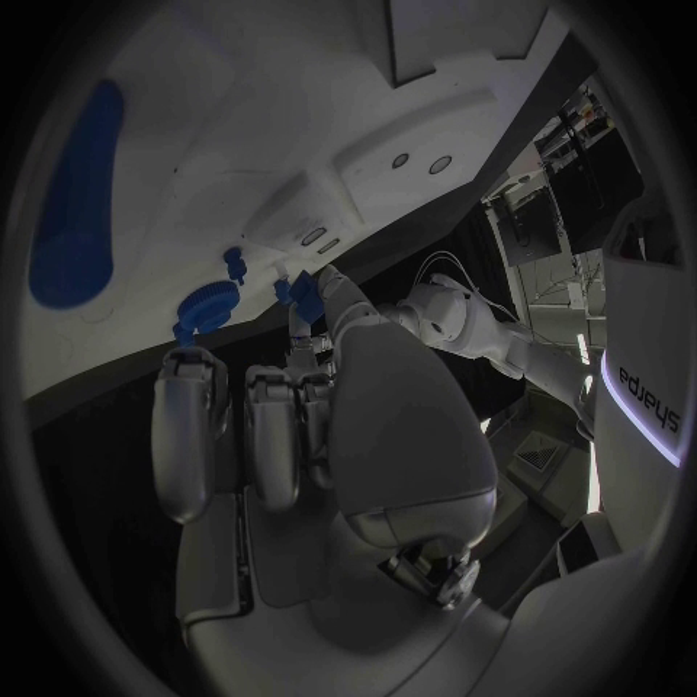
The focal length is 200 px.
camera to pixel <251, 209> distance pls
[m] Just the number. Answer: 0.097
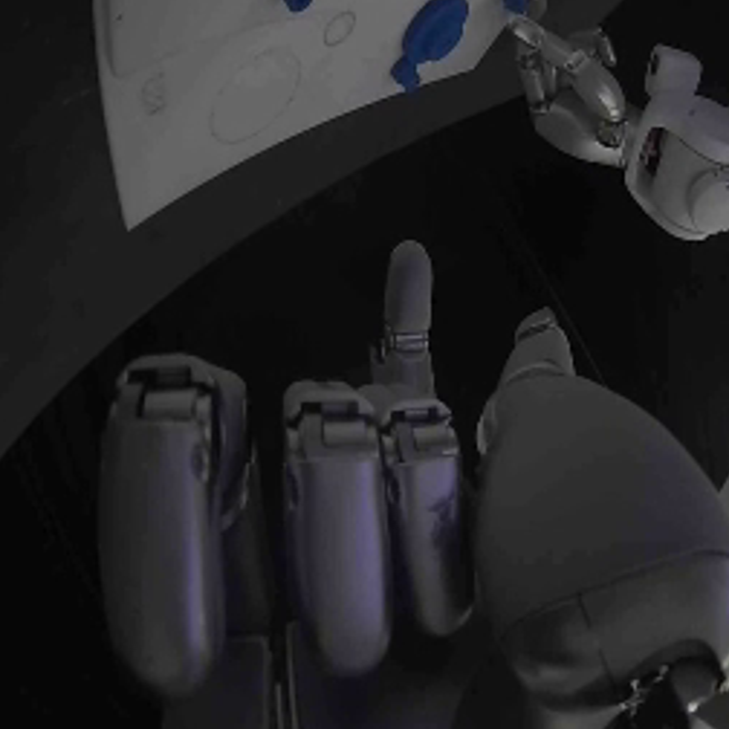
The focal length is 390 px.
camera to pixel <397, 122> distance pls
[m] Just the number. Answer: 0.413
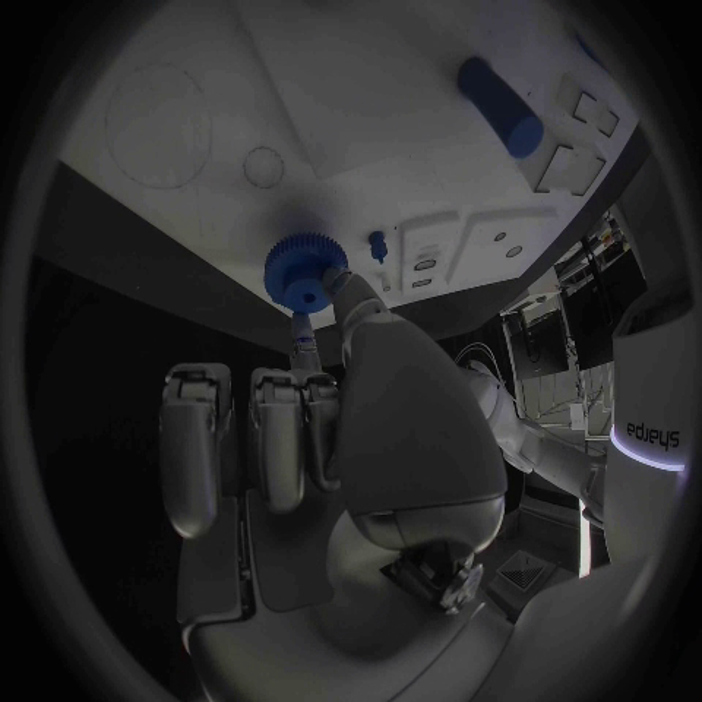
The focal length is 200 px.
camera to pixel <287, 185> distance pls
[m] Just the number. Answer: 0.100
